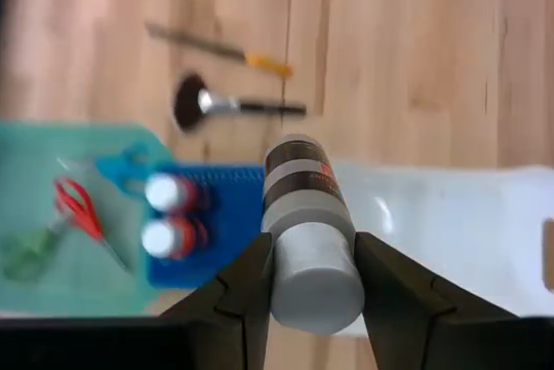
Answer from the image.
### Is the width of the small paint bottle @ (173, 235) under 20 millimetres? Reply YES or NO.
NO.

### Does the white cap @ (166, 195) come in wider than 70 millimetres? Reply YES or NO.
NO.

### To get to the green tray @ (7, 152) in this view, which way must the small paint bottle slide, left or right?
Left.

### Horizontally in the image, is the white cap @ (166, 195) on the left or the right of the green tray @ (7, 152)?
Right.

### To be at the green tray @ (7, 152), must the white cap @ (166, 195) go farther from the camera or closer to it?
Farther.

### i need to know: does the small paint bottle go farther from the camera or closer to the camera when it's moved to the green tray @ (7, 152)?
Farther.

